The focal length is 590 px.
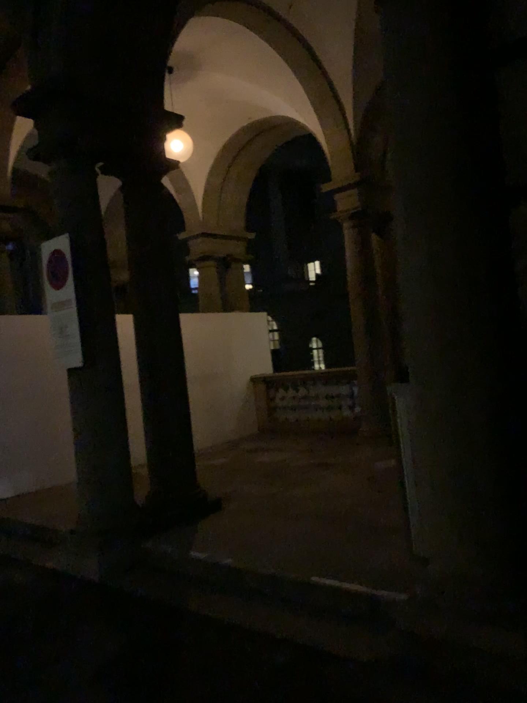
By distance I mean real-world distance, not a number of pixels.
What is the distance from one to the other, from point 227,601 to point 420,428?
1740 millimetres

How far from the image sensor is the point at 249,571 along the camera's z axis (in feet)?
12.3

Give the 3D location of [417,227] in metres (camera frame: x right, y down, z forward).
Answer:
(0.68, -0.51, 2.60)

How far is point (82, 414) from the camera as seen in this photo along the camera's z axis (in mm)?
4512

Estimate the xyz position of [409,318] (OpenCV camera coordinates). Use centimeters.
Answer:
(66, -11, 263)

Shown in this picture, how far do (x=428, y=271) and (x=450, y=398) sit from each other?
0.56m

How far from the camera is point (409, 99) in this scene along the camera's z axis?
2.61 m

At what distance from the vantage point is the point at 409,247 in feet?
8.60

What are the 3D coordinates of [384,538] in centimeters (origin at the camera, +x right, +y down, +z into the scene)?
(81, 128, 388)

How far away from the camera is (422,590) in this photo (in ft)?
8.65

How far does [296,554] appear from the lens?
12.4 ft

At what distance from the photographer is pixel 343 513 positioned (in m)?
4.48

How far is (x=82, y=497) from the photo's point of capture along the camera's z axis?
4.49 meters

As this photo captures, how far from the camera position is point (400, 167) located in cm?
268
